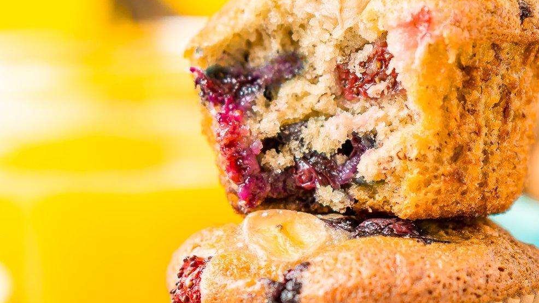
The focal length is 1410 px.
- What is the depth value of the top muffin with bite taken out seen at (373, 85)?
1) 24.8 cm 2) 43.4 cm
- 1) 24.8 cm
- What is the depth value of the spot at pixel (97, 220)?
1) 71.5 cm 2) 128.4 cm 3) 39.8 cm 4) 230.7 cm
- 3) 39.8 cm
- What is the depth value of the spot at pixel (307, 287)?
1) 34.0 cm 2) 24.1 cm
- 2) 24.1 cm
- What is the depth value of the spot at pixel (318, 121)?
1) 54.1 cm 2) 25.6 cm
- 2) 25.6 cm
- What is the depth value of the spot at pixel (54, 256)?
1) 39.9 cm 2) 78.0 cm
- 1) 39.9 cm
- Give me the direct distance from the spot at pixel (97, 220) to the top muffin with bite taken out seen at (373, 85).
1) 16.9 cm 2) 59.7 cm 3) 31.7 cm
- 1) 16.9 cm
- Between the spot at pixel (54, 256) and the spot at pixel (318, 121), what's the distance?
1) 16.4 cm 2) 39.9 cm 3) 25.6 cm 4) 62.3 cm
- 1) 16.4 cm
